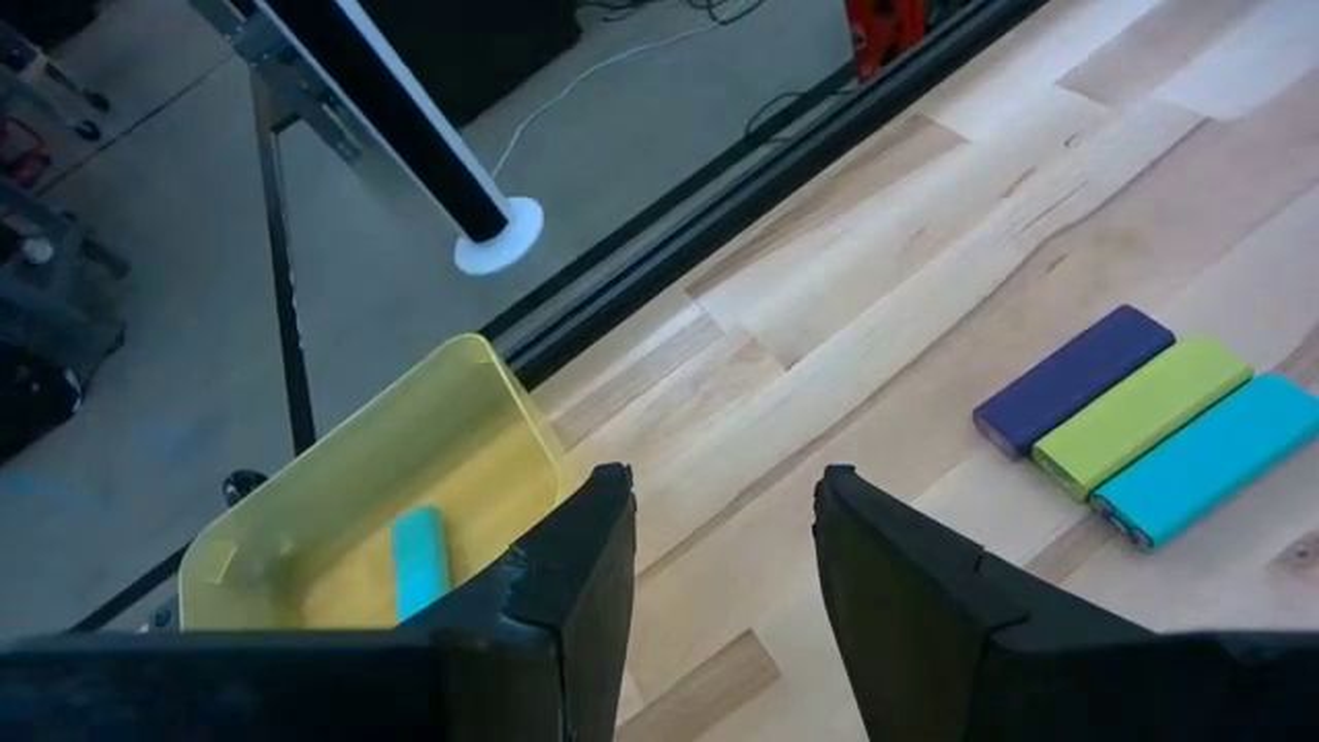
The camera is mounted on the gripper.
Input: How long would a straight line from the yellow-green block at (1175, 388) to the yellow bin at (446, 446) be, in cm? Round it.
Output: 33
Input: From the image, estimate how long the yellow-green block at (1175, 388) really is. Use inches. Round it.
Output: 3
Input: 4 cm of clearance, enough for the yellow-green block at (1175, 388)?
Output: yes
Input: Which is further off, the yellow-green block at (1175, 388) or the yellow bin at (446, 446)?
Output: yellow bin
